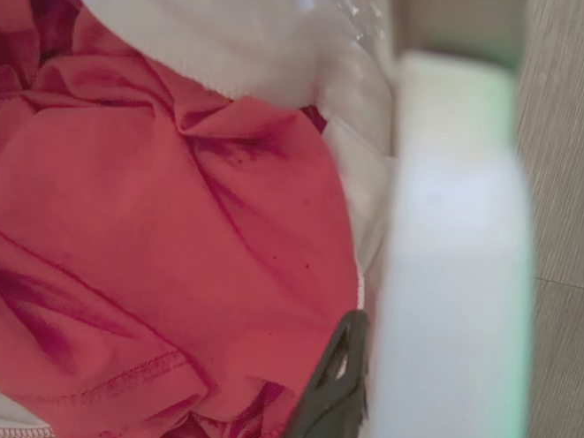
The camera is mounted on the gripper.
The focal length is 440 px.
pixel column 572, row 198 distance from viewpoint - 32.7 cm
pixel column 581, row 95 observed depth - 31.5 cm
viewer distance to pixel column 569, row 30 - 31.3 cm
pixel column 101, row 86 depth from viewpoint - 17.6 cm
